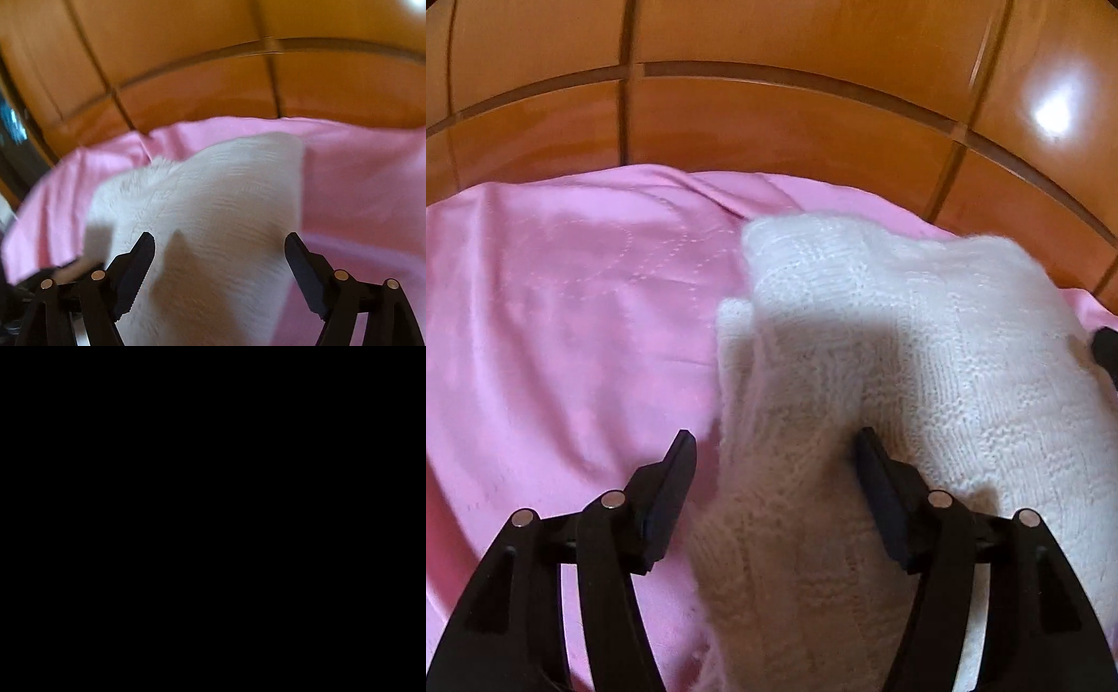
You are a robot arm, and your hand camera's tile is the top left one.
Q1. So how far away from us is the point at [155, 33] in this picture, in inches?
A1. 11.4 in

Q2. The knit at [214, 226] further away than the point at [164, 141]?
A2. No

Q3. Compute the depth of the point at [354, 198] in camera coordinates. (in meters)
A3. 0.171 m

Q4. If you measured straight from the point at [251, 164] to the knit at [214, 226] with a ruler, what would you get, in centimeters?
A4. 6.3 cm

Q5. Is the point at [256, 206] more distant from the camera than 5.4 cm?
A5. Yes

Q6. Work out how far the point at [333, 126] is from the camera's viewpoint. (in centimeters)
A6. 27.2 cm

